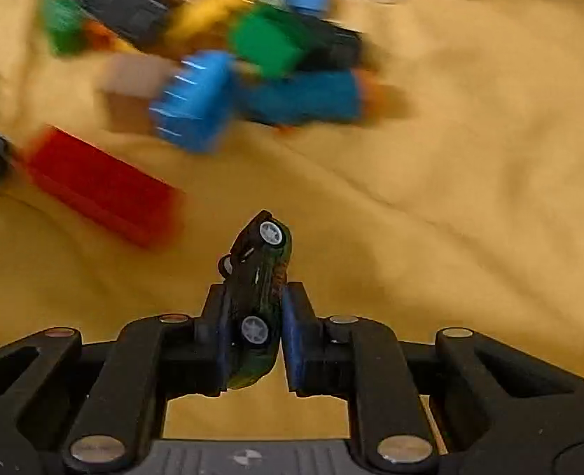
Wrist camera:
Query: Give me the depth of the spot at (416, 135). Use centimetres.
Result: About 24.0 centimeters.
Query: Give me the depth of the spot at (224, 16). Use centimetres.
Result: About 23.3 centimeters.
Query: Give me the depth of the spot at (521, 202). Use centimetres.
Result: About 22.8 centimeters.
Query: Give me the depth of the spot at (564, 383). Use centimetres.
Result: About 7.3 centimeters.
Query: Give me the depth of the spot at (388, 418). Use centimetres.
Result: About 6.8 centimeters.
Query: Give me the depth of the spot at (25, 301). Use centimetres.
Result: About 19.1 centimeters.
